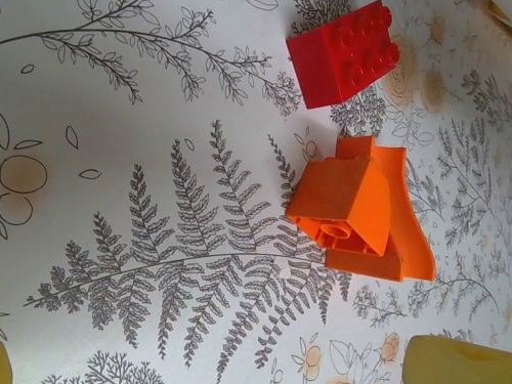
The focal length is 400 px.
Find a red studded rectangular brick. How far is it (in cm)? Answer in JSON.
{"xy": [344, 55], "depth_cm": 16.4}
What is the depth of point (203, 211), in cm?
15.1
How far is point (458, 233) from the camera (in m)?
0.283
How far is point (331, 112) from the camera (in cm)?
19.2
